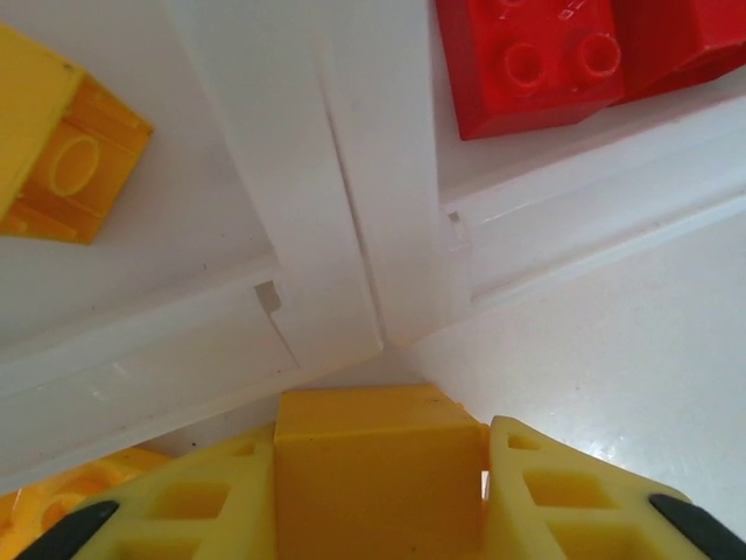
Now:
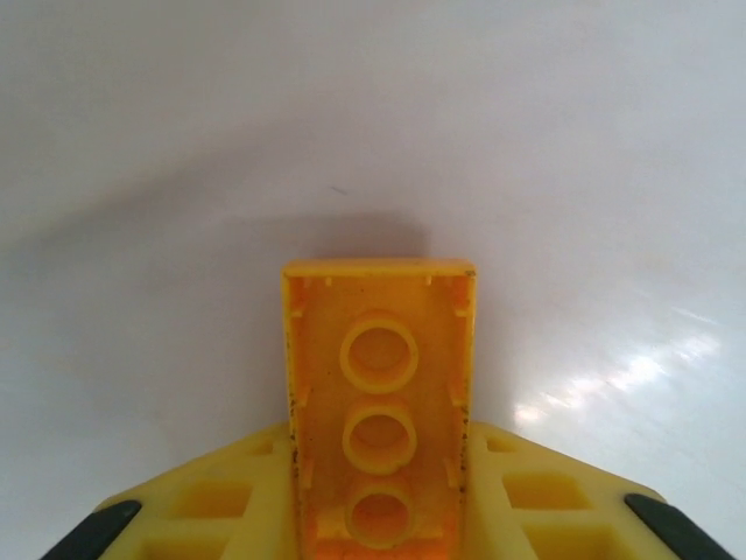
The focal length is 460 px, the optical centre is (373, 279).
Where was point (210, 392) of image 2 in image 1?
out of view
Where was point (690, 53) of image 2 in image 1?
[448, 345]
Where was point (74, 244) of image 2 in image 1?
out of view
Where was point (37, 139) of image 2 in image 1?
out of view
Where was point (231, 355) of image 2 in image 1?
out of view
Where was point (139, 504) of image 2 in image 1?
on the gripper
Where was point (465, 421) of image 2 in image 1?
moved
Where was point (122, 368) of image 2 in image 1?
out of view
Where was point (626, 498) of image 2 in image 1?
on the gripper
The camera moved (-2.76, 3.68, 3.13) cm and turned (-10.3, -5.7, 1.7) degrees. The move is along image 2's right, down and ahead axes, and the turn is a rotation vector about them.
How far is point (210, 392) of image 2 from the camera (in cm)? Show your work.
Same point in image 1: out of view, so can't triangulate
Depth by eye ≈ 9.6 cm
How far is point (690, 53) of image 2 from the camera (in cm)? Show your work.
Same point in image 1: (448, 345)
Lens distortion: small
Corrected for the turn = (448, 345) rotated by (10.3, 5.7, -1.7) degrees = (496, 259)
Shift in y = 259 − 53 = 206 px
Pixels from centre = 259 − 279 = -20 px
Depth = (focal length × move down − pixels from centre × move ahead) ÷ shift = (460 × 3.68 − (-20) × 3.13) ÷ 206 = (1692.8 − (-62.6)) ÷ 206 = 1755.4 ÷ 206 = 8.5 cm
